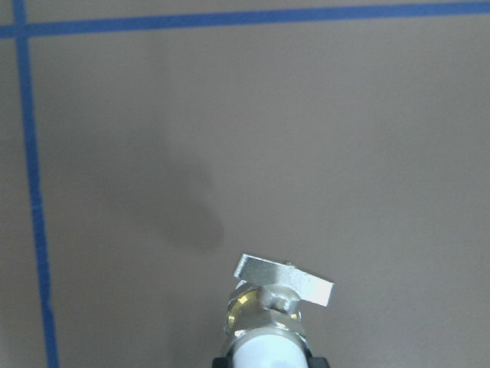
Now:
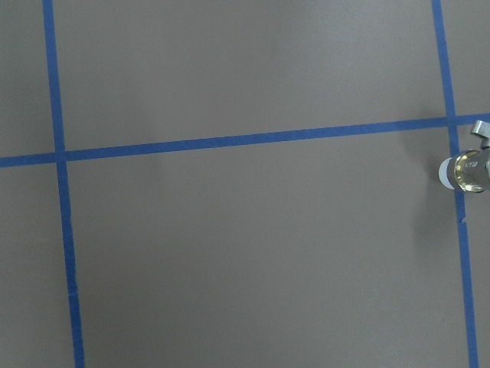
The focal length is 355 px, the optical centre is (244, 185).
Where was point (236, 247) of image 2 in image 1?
[243, 158]
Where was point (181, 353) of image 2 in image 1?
[174, 282]
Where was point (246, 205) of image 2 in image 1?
[258, 105]
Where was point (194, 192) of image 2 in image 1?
[193, 87]
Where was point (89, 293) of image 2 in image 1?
[62, 207]
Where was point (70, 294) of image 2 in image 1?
[40, 208]
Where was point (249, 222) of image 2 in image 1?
[261, 128]
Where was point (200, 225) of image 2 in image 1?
[200, 128]
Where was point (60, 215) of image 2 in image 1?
[24, 110]
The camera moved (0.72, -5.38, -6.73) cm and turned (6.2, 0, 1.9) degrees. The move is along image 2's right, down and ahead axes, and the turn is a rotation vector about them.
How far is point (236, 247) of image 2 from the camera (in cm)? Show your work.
In image 1: (243, 158)
Lens distortion: small
Without the rotation = (243, 158) rotated by (-6.2, 0, -1.9) degrees = (243, 197)
Disparity in y = 197 - 247 = -50 px
Pixels from centre = 197 - 185 = 12 px
Depth = (focal length · move down - pixels from centre · move ahead) / disparity = (355 · (-5.38) - 12 · (-6.73)) / (-50) = (-1909.9 - (-80.76)) / (-50) = -1829.14 / (-50) = 36.6 cm
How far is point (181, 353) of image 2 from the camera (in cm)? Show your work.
In image 1: (174, 282)
Lens distortion: small
Without the rotation = (174, 282) rotated by (-6.2, 0, -1.9) degrees = (175, 327)
Disparity in y = 327 - 353 = -26 px
Pixels from centre = 327 - 185 = 142 px
Depth = (focal length · move down - pixels from centre · move ahead) / disparity = (355 · (-5.38) - 142 · (-6.73)) / (-26) = (-1909.9 - (-955.66)) / (-26) = -954.24 / (-26) = 36.7 cm
